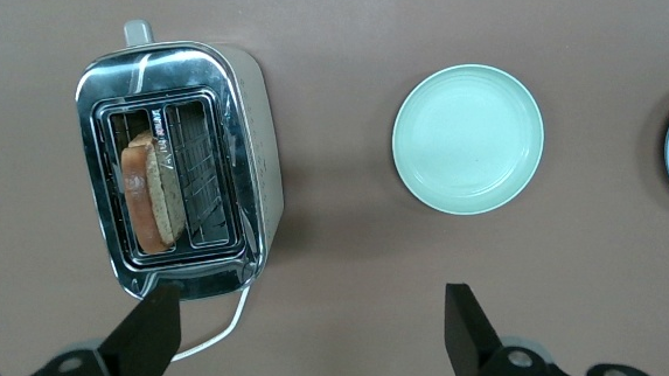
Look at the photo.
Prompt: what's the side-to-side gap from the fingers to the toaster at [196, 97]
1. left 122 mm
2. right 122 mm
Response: 1

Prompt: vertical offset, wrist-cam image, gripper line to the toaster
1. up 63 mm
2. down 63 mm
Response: 1

